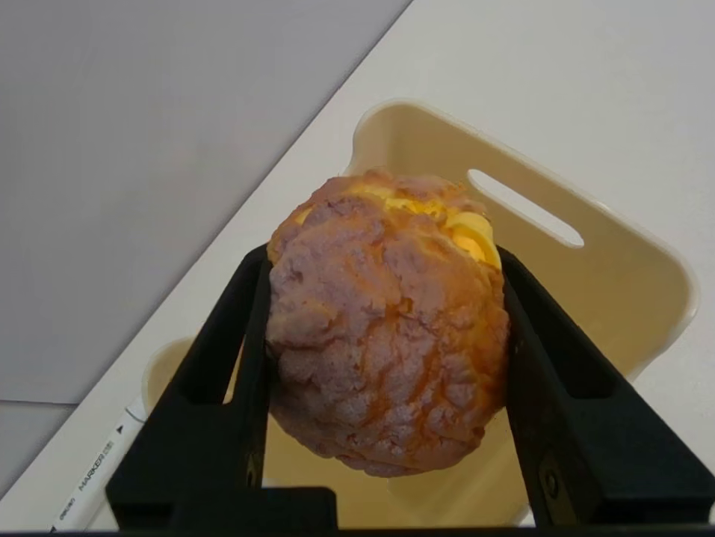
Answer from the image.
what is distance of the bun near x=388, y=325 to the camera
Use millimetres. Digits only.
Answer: 99
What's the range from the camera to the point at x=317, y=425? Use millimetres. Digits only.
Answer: 103
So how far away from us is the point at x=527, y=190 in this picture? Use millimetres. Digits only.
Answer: 260
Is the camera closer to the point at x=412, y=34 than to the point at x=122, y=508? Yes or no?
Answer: No.
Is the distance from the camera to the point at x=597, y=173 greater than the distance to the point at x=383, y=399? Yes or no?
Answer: Yes.
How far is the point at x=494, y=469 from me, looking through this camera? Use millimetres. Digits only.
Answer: 227
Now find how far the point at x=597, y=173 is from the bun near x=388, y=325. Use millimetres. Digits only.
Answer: 202
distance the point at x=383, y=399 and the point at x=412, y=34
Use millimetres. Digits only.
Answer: 280
